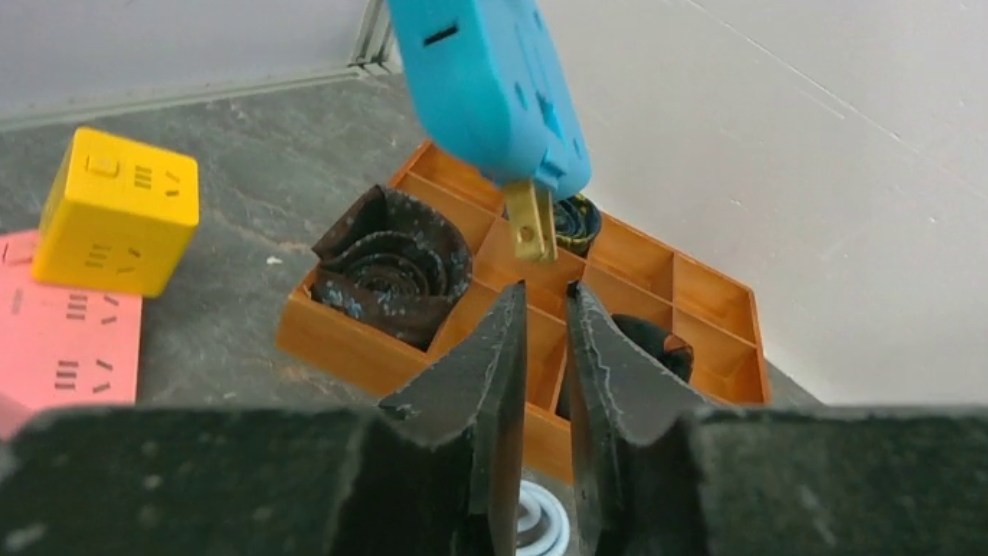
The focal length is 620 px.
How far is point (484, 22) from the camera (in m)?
0.106
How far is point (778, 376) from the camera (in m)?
0.609
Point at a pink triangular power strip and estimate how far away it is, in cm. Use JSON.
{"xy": [41, 339], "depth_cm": 29.2}
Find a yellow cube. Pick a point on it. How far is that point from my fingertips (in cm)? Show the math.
Where the fingertips would meet: at (546, 295), depth ≈ 15.0 cm
Yellow cube: at (121, 209), depth ≈ 30.1 cm
Ahead = object depth − fingertip depth = 30.1 − 15.0 = 15.1 cm
Right of the fingertips ≈ -20.9 cm
Down from the fingertips ≈ -2.4 cm
Total distance = √(ahead² + right² + down²) = √(15.1² + (-20.9)² + (-2.4)²) = 25.9 cm
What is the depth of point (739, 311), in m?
0.593
